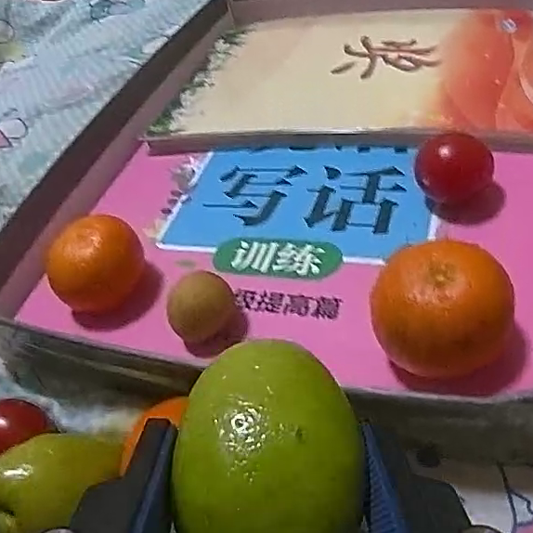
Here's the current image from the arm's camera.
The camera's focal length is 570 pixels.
(1) Which is narrower in reality: the red tomato located at (455,166) or the bigger orange located at (440,300)?
A) the red tomato B) the bigger orange
Solution: A
(2) As the camera sees it, how much left or right, up or down, and forward or back does the bigger orange located at (440,300) need to travel to get to the red tomato located at (455,166)?
A) 23 mm to the left, 48 mm down, 54 mm forward B) 23 mm to the left, 48 mm up, 54 mm forward C) 23 mm to the right, 48 mm down, 54 mm forward D) 23 mm to the right, 48 mm up, 54 mm forward
Solution: D
(3) in the image, relative to the bigger orange located at (440,300), is the green fruit located at (269,455) left or right?
A) left B) right
Solution: A
(4) to bring the red tomato located at (455,166) to the green fruit located at (269,455), closer to camera or farther from camera?
A) closer B) farther
Solution: A
(5) Which direction on screen, down or up, brings the green fruit located at (269,455) to the red tomato located at (455,166)?
A) down B) up
Solution: B
